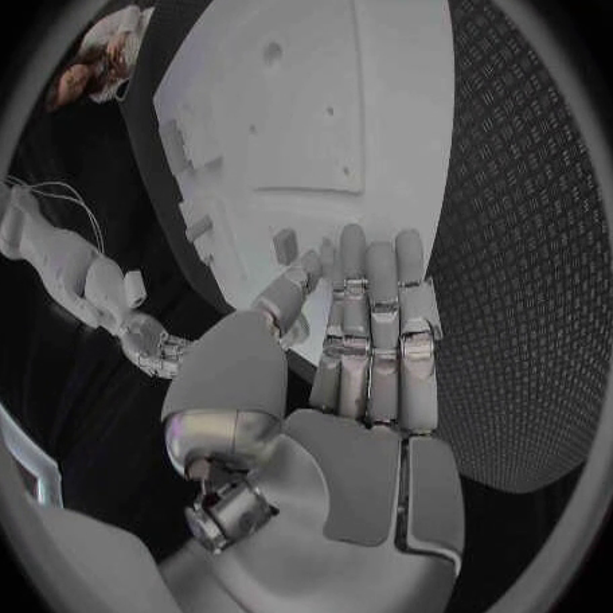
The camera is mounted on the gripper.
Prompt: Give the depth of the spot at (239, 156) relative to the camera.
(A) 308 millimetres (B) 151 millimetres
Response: B

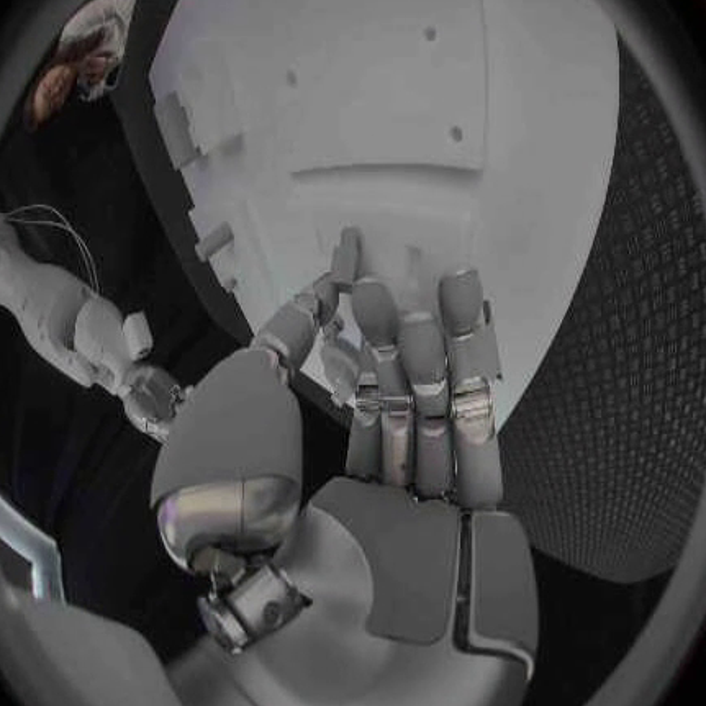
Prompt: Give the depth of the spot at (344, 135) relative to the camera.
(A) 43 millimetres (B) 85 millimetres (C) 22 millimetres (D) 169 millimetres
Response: B

